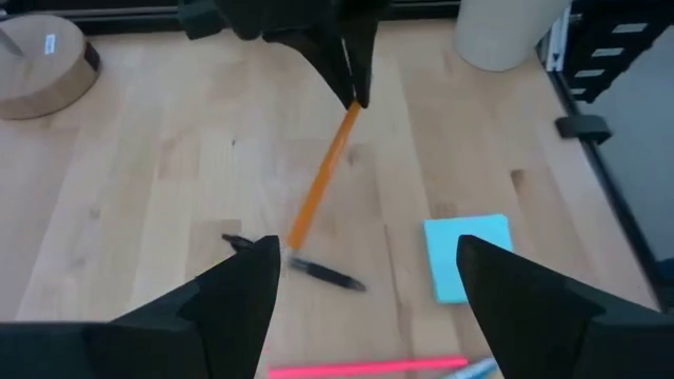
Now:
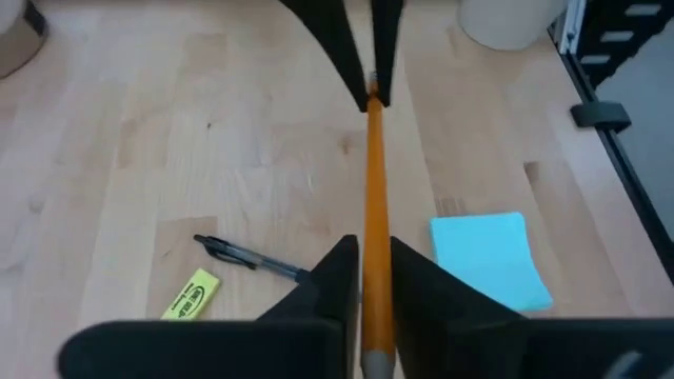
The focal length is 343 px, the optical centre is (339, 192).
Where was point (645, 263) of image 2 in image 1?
[619, 259]
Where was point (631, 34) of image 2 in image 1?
[621, 50]
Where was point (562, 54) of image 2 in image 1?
[549, 71]
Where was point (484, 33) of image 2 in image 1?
[476, 55]
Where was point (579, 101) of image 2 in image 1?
[564, 114]
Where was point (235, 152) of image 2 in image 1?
[255, 164]
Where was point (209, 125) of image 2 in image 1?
[233, 142]
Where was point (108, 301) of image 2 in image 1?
[153, 289]
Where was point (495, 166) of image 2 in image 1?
[483, 174]
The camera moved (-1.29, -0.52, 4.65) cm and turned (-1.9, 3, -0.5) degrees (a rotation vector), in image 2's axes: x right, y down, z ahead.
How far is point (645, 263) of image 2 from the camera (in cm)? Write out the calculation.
Same point in image 1: (619, 259)
Lens distortion: small
Corrected for the turn = (619, 259) rotated by (1.9, -3, 0.5) degrees = (588, 247)
Parallax in x = 588 - 645 = -57 px
Pixels from centre = 588 - 339 = 249 px
Depth = (focal length * move right - pixels from centre * move ahead) / parallax = (343 * (-1.29) - 249 * 4.65) / (-57) = (-442.47 - 1157.85) / (-57) = -1600.32 / (-57) = 28.1 cm
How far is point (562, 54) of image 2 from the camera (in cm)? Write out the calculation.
Same point in image 1: (549, 71)
Lens distortion: small
Corrected for the turn = (549, 71) rotated by (1.9, -3, 0.5) degrees = (528, 64)
Parallax in x = 528 - 562 = -34 px
Pixels from centre = 528 - 339 = 189 px
Depth = (focal length * move right - pixels from centre * move ahead) / parallax = (343 * (-1.29) - 189 * 4.65) / (-34) = (-442.47 - 878.85) / (-34) = -1321.32 / (-34) = 38.9 cm
